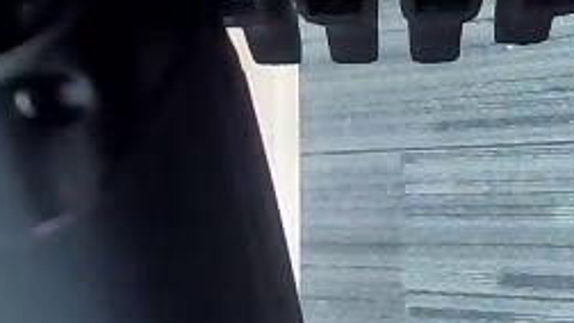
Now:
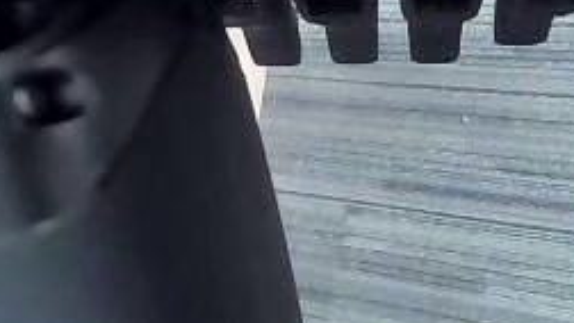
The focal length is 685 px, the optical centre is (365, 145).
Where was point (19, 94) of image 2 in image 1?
on the gripper
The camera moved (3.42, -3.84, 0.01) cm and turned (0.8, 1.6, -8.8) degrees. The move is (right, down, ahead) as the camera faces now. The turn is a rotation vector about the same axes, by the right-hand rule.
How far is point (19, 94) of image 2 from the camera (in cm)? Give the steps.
In image 1: it moves with the camera, so can't triangulate
Depth ≈ 4.8 cm
